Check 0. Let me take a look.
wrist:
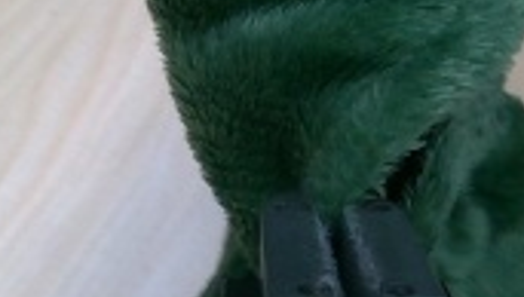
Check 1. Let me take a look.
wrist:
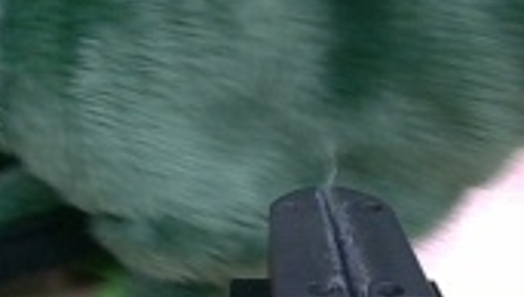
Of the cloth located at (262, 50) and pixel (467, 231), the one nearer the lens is the cloth located at (262, 50).
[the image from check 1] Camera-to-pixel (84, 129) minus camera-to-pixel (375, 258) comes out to 4 cm.
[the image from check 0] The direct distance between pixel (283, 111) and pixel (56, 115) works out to 19 cm.
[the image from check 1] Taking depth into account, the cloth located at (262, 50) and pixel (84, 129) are 4 cm apart.
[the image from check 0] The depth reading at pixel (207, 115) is 11 cm.
